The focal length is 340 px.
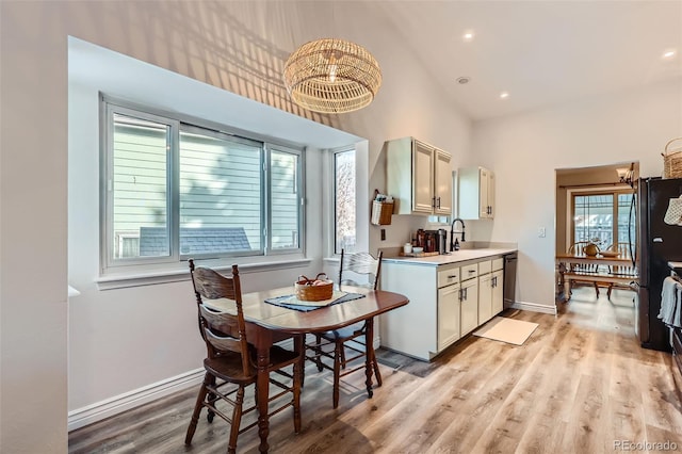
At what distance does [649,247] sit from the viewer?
331 centimetres

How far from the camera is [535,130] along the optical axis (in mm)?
4773

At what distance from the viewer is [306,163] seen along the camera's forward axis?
354 centimetres

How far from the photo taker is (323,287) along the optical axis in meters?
2.06

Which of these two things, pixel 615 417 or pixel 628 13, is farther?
pixel 628 13

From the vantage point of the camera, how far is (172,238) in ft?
8.33

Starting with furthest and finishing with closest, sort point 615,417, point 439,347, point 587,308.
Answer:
point 587,308, point 439,347, point 615,417

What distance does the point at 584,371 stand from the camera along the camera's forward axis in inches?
112

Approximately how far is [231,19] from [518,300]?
16.1 ft

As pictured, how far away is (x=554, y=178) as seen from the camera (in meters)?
4.65

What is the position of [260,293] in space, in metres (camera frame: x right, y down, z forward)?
(-0.57, 0.47, 2.40)

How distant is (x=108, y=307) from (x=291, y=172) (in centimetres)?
195

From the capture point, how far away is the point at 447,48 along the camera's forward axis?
380cm

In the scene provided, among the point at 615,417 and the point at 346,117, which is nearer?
the point at 615,417

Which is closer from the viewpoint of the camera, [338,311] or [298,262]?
[338,311]

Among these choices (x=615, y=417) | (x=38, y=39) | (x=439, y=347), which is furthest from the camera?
(x=439, y=347)

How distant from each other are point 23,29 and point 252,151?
5.65 ft

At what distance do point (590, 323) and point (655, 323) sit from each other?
0.93 m

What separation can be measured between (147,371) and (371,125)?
9.26 feet

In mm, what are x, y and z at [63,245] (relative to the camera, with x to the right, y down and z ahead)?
(-1356, 91, 1646)

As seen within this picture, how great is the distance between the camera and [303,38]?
9.12 feet

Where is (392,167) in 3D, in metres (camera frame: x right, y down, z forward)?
(0.54, -0.62, 3.54)

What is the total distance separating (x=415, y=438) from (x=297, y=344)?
86 cm
